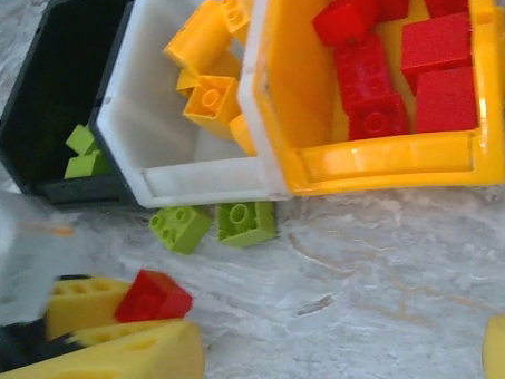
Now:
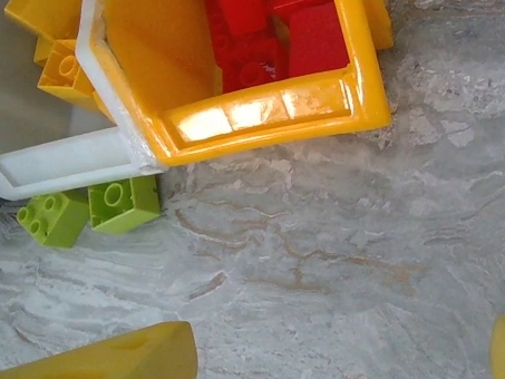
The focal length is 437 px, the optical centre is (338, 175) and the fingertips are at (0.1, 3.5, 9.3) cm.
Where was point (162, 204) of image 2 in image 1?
[276, 226]
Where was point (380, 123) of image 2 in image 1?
[498, 180]
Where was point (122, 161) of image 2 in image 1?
[253, 186]
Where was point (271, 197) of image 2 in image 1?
[380, 233]
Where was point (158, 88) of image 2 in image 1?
[296, 128]
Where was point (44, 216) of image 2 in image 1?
[173, 225]
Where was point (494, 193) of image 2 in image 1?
out of view
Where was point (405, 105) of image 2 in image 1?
out of view
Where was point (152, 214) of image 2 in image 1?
[269, 235]
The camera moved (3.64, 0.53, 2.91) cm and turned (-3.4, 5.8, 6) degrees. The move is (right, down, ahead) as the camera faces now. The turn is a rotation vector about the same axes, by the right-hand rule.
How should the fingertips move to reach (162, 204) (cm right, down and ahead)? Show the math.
In image 1: (276, 226)
Lens distortion: small
Corrected for the turn = (276, 226) rotated by (3.4, -5.8, -6) degrees = (235, 209)
Disparity in x = 235 − 162 = 73 px
Pixels from centre = 235 − 338 = -103 px
Depth = (focal length × move right − pixels from centre × move ahead) / disparity = (437 × 3.64 − (-103) × 2.91) / 73 = (1590.68 − (-299.73)) / 73 = 1890.41 / 73 = 25.9 cm
Right of the camera = (x − centre x) × depth / focal length = (162 − 338) × 25.9 / 437 = -10.4 cm
Down from the camera = (y − centre y) × depth / focal length = (204 − 175) × 25.9 / 437 = 1.7 cm
From the fingertips = (right, down, depth) − fingertips = (-10.4, 1.7, 25.9) − (0.1, 3.5, 9.3) = (-10.5, -1.8, 16.6) cm
Between the fingers? no
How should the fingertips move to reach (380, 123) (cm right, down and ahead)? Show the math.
In image 1: (498, 180)
Lens distortion: small
Corrected for the turn = (498, 180) rotated by (3.4, -5.8, -6) degrees = (448, 140)
Disparity in x = 448 − 380 = 68 px
Pixels from centre = 448 − 338 = 110 px
Depth = (focal length × move right − pixels from centre × move ahead) / disparity = (437 × 3.64 − 110 × 2.91) / 68 = (1590.68 − 320.1) / 68 = 1270.58 / 68 = 18.7 cm
Right of the camera = (x − centre x) × depth / focal length = (380 − 338) × 18.7 / 437 = 1.8 cm
Down from the camera = (y − centre y) × depth / focal length = (123 − 175) × 18.7 / 437 = -2.2 cm
From the fingertips = (right, down, depth) − fingertips = (1.8, -2.2, 18.7) − (0.1, 3.5, 9.3) = (1.7, -5.7, 9.4) cm
Between the fingers? no
